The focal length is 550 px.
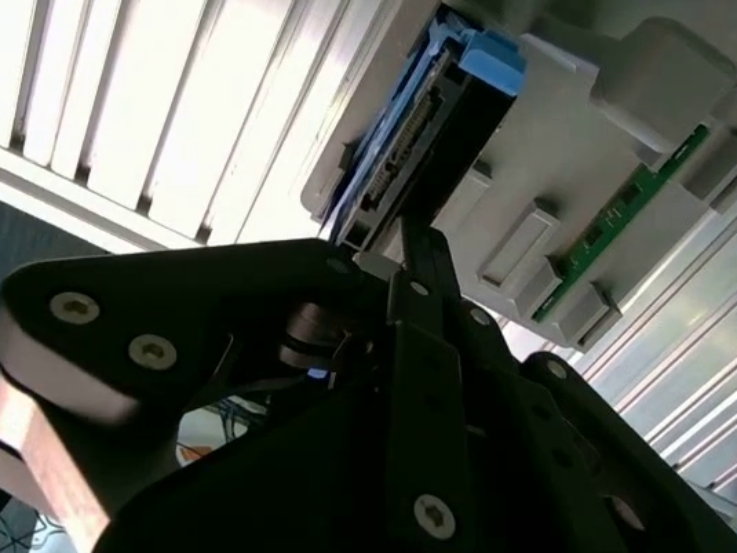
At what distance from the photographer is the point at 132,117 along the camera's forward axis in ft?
1.03

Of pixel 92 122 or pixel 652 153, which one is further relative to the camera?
pixel 92 122

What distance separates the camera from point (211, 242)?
352 mm

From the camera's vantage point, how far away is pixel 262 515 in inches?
2.50

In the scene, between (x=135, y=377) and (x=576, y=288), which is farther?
(x=576, y=288)

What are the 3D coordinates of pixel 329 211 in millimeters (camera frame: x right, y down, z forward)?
(-22, -37, 317)

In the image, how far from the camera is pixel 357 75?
0.29 meters

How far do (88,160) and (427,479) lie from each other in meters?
0.33

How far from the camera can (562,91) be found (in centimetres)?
28.4

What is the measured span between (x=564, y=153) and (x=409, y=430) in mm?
261

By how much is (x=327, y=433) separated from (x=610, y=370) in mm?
347

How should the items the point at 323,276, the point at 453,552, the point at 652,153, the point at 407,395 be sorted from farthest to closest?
the point at 652,153
the point at 323,276
the point at 407,395
the point at 453,552

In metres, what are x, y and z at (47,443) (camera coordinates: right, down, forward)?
(-0.044, 0.023, 0.073)

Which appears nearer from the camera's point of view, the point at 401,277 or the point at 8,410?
the point at 8,410

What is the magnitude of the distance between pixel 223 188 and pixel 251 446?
0.918 feet

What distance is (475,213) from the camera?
1.043 ft

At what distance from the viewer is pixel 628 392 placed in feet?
1.26

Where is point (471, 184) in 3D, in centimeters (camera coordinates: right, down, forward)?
(5.7, -5.1, 30.2)

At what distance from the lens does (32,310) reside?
0.244 ft

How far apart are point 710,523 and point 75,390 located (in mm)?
103

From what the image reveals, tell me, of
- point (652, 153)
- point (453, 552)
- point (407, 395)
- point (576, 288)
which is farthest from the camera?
point (576, 288)

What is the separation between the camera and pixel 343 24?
283 mm

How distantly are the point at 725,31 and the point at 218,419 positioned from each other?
1288 mm
